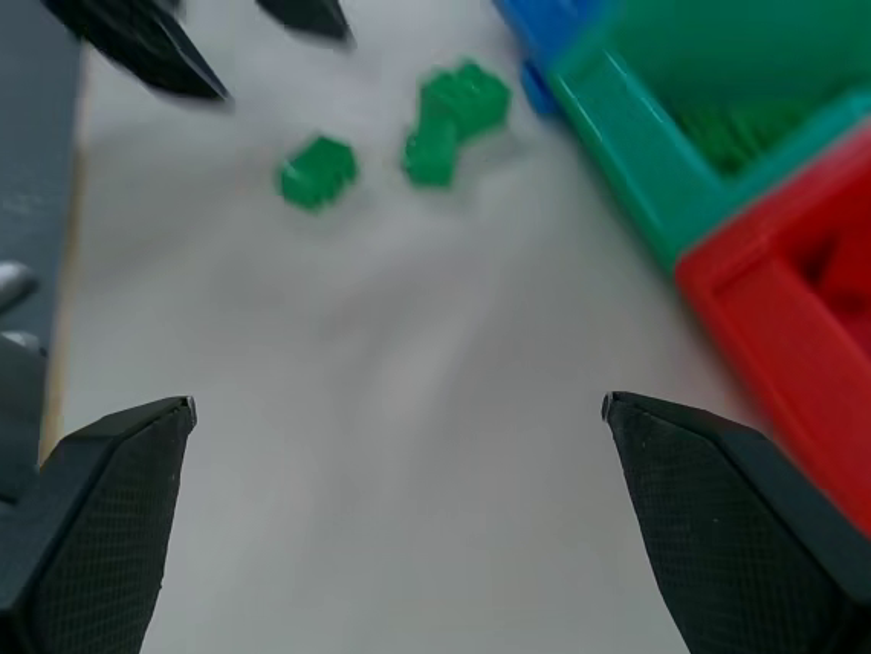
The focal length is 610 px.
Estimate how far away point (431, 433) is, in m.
0.210
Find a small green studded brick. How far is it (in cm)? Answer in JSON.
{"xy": [323, 168], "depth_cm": 26.1}
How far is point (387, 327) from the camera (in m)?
0.236
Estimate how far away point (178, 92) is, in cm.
22.4
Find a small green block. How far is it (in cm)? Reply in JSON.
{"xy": [428, 156], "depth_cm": 27.0}
